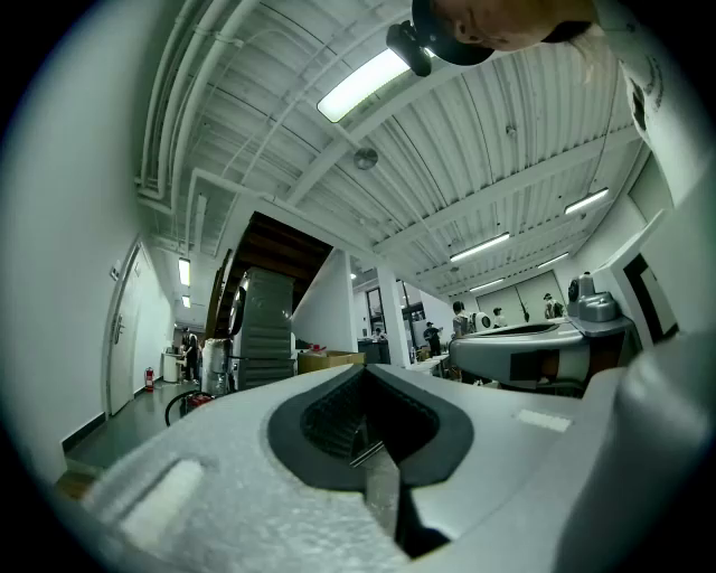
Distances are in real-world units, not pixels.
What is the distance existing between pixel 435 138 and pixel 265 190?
72.25 inches

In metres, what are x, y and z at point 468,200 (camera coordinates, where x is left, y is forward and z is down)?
(-1.492, 1.946, -1.133)

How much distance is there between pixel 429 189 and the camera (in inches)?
74.05

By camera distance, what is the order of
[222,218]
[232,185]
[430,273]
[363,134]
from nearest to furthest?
[363,134], [232,185], [222,218], [430,273]

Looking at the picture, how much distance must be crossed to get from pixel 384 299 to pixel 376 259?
0.714 metres

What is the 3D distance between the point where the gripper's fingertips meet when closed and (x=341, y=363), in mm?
1619

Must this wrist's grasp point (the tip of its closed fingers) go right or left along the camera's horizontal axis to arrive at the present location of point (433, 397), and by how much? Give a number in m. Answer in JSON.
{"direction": "right", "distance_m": 0.022}

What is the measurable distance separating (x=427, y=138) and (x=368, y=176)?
28.63 inches

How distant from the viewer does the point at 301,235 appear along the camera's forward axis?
2258 mm

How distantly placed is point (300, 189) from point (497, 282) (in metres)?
5.532

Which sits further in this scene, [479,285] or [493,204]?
[479,285]

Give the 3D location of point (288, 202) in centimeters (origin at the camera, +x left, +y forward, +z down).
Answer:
(76.1, 162.1, -86.9)

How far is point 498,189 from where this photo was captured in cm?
166.9

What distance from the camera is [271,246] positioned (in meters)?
2.086

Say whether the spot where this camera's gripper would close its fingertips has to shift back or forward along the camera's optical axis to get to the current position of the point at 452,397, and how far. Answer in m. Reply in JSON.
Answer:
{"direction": "back", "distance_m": 0.055}

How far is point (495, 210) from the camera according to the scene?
220.9 centimetres

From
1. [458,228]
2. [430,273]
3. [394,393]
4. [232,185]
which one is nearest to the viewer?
[394,393]

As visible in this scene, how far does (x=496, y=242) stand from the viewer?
242.0 centimetres

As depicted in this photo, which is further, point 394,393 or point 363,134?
point 363,134

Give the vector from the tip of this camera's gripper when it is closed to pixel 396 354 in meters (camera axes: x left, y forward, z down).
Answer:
(-0.574, 2.384, 1.061)

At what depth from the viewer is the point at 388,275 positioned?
299.3 centimetres

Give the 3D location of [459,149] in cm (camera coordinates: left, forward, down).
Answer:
(-106.0, 135.4, -142.6)

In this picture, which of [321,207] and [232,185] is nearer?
[232,185]

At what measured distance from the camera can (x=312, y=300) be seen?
271.9cm

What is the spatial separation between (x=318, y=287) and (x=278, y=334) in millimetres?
1354

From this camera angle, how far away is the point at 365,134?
106.9 centimetres

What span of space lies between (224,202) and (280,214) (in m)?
0.772
